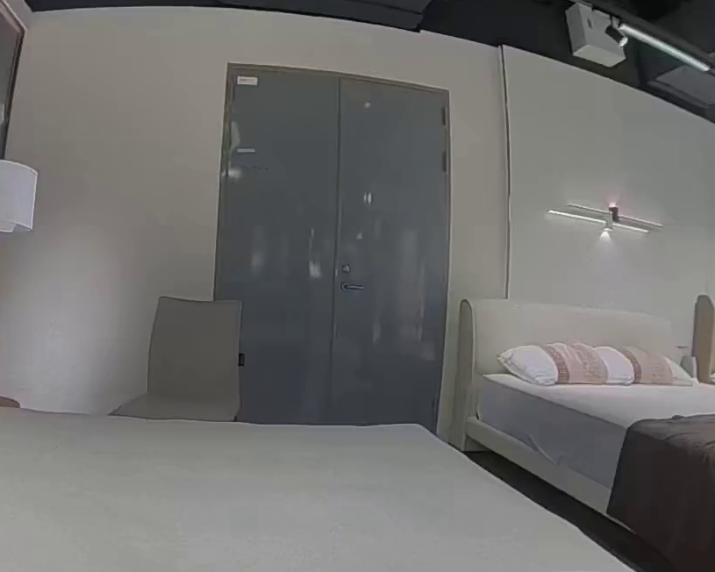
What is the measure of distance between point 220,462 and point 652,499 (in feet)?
4.781

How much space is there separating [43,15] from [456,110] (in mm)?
2843

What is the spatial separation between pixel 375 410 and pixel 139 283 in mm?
1635

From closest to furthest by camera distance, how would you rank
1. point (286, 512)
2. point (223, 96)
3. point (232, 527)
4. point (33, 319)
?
point (232, 527), point (286, 512), point (33, 319), point (223, 96)

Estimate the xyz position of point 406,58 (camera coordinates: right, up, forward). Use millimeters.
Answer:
(378, 1538, 3203)

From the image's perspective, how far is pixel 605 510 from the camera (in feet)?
5.519

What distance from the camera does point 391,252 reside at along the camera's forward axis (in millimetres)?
3114

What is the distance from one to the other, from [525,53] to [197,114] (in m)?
2.424

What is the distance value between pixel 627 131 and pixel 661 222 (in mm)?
771

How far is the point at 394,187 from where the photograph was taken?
10.281 feet

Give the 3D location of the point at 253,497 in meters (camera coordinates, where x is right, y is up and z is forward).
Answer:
(-0.168, -0.356, 0.774)

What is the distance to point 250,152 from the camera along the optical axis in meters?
2.897

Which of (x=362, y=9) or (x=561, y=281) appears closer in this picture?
(x=362, y=9)

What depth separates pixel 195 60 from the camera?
282.7 centimetres

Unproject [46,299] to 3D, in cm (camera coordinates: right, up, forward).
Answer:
(-177.6, -4.6, 248.4)

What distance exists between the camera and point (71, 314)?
252.7cm

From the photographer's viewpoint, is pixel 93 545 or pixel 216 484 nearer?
pixel 93 545

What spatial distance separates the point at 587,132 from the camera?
353.7 centimetres

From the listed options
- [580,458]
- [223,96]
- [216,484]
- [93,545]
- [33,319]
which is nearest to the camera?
[93,545]

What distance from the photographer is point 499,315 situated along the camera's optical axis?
10.087 ft

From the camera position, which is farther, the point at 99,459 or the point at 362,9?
the point at 362,9

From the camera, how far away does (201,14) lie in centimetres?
284.8

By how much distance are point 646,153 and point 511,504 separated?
3.881 meters
